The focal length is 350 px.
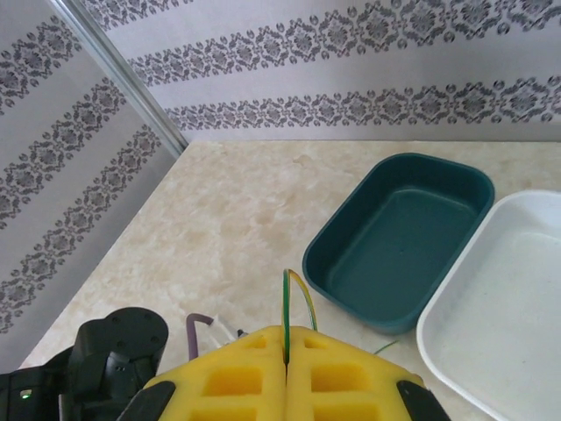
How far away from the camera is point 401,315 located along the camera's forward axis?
16.55 inches

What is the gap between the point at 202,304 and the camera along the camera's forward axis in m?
0.557

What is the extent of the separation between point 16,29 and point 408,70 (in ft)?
2.247

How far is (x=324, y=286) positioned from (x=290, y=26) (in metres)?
0.394

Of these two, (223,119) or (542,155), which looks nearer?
(542,155)

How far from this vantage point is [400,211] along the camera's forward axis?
0.514 m

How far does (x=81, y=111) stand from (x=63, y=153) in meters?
0.097

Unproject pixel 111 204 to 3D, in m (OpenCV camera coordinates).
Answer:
(-0.394, -0.022, 0.800)

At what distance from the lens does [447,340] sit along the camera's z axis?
38.4 cm

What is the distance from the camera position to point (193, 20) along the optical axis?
0.594m

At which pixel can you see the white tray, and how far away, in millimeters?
(508, 298), 386 millimeters

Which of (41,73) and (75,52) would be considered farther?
(75,52)

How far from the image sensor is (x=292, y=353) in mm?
74

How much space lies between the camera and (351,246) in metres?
0.507

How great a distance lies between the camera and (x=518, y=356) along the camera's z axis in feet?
1.149

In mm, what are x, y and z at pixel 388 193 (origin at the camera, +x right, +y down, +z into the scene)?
(167, -32, 532)

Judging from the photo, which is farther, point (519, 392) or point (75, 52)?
point (75, 52)

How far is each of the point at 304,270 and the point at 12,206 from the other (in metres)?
0.577
